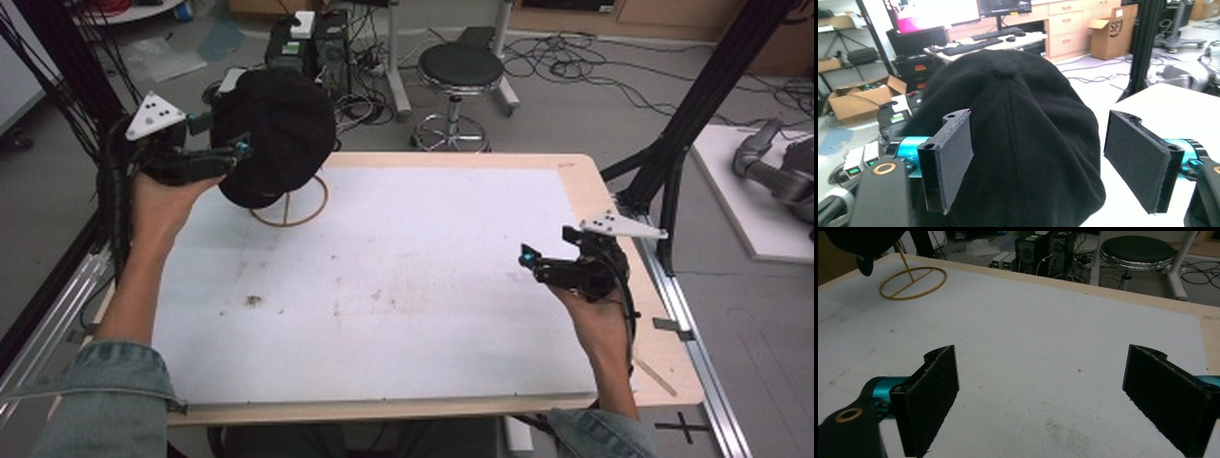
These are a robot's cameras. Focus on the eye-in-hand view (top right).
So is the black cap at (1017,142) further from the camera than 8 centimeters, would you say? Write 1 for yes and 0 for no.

1

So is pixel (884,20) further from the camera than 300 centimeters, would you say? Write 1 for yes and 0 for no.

0

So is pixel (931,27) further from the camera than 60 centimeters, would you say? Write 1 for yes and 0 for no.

1

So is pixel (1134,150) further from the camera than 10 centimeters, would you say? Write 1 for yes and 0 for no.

0

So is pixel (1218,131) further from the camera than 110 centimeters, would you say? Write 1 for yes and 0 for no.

0

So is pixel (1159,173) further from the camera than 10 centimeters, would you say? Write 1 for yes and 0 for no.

0

